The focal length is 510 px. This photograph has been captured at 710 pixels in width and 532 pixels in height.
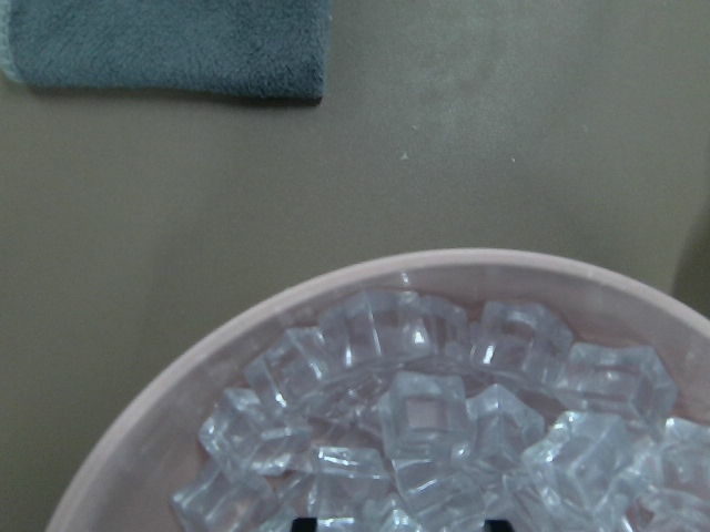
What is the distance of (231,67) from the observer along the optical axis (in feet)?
0.65

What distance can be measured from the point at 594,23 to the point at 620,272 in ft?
0.36

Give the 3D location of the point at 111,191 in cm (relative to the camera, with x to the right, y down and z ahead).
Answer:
(-9.8, -2.9, 20.5)

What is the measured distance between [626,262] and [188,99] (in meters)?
0.20

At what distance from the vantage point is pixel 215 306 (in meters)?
0.21

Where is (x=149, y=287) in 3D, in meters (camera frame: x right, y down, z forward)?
(-0.083, 0.009, 0.206)

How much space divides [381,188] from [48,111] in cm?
13.7

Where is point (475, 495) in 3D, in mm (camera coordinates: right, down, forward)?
(36, 70, 155)

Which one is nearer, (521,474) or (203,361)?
(203,361)

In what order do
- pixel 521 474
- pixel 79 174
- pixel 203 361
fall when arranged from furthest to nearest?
1. pixel 79 174
2. pixel 521 474
3. pixel 203 361

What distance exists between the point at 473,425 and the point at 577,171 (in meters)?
0.12

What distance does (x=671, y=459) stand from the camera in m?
0.14

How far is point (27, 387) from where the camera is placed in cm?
20.2

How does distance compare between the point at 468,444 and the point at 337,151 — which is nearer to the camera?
the point at 468,444

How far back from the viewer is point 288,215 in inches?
8.30

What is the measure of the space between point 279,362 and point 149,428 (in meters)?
0.04

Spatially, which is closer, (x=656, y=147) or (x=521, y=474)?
(x=521, y=474)

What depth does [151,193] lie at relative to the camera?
20.7 centimetres

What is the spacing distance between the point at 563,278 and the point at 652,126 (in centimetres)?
13.7

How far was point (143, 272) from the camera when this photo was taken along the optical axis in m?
0.21

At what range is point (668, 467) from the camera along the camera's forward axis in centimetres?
14.2

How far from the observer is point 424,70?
217 millimetres

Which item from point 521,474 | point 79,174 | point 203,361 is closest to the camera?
point 203,361
